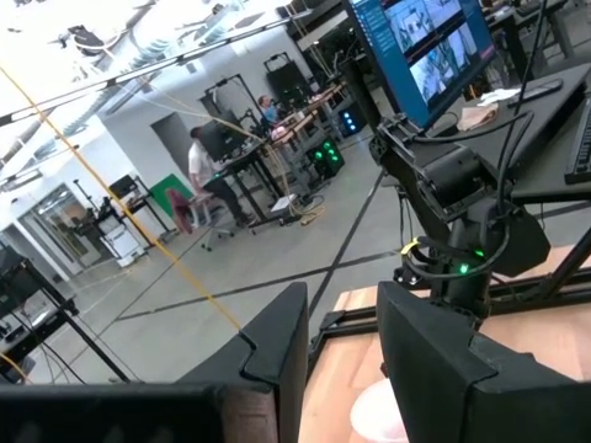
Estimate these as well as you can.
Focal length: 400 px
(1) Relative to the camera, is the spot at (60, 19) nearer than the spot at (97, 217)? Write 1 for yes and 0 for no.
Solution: 1
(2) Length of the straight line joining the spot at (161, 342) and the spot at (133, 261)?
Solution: 2.46 m
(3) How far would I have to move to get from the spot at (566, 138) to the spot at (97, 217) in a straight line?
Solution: 5.68 m
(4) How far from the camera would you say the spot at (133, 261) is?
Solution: 5.95 m
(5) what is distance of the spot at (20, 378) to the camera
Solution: 2.47 m
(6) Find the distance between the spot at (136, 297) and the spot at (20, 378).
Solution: 3.12 m
